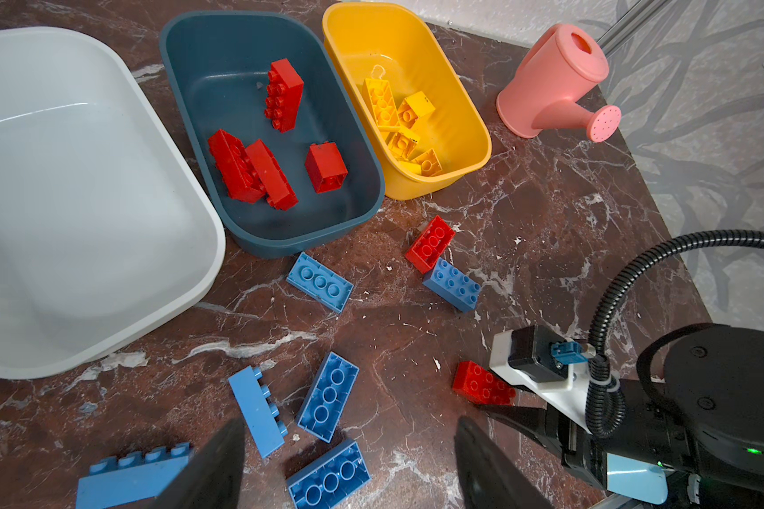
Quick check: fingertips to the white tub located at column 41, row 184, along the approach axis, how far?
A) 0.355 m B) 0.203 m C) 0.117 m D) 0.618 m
B) 0.203 m
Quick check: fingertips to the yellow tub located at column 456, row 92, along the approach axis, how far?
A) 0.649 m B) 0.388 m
B) 0.388 m
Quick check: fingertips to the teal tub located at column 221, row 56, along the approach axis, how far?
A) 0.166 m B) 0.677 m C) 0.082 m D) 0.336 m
D) 0.336 m
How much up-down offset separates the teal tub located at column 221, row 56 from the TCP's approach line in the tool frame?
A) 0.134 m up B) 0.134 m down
A) 0.134 m up
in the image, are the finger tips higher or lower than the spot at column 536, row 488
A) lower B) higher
B) higher
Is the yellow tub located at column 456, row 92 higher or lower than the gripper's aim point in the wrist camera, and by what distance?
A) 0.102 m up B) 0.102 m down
A) 0.102 m up
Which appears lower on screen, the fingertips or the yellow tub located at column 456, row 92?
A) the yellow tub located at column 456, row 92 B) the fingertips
B) the fingertips
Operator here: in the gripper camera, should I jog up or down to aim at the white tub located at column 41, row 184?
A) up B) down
A) up
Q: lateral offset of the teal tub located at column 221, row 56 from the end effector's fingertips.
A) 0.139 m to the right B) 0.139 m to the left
B) 0.139 m to the left
